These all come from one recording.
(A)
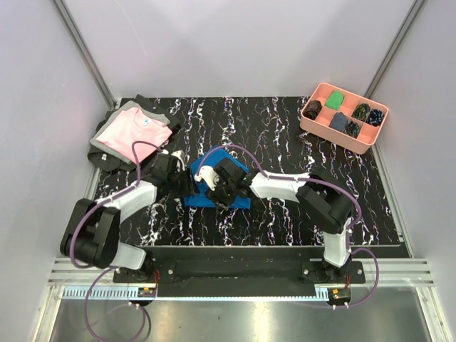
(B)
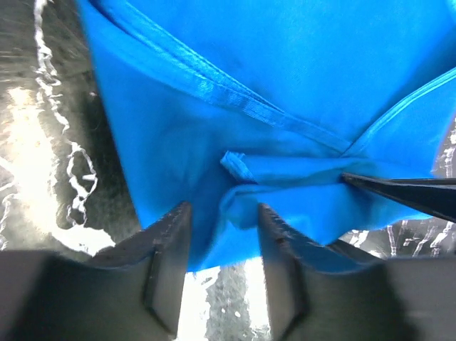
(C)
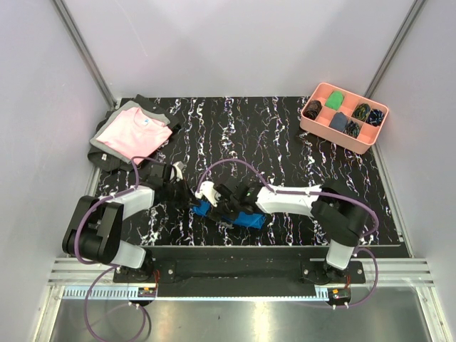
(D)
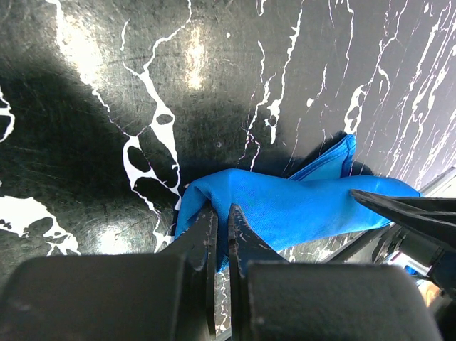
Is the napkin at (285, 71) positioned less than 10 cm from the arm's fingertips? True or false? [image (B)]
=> true
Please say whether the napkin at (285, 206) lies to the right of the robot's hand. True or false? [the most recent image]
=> true
